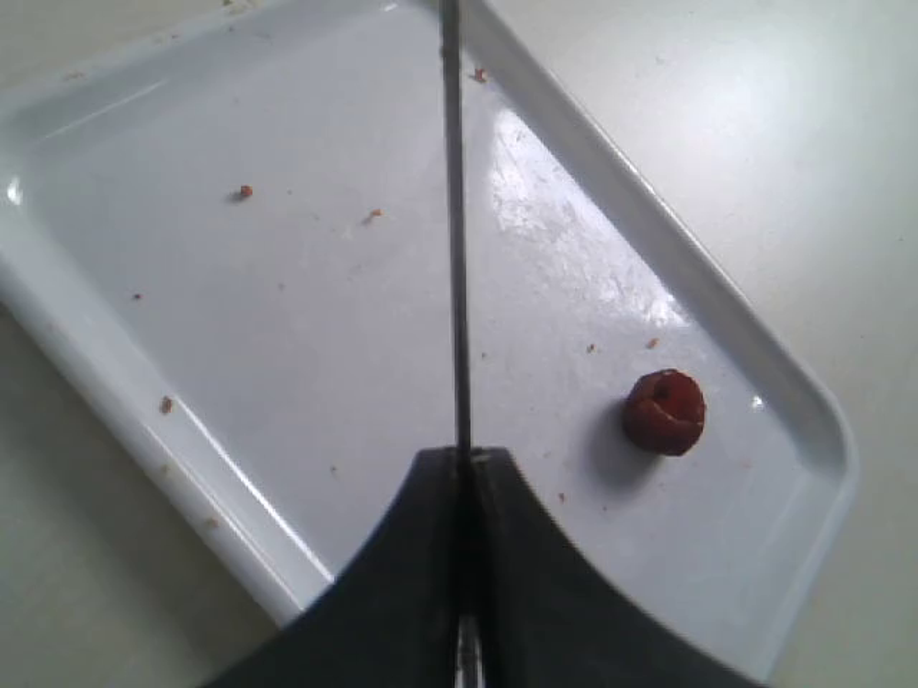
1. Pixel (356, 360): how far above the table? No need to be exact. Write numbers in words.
zero millimetres
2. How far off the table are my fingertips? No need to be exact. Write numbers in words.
seventy-seven millimetres
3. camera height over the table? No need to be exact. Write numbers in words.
one hundred eighty-nine millimetres
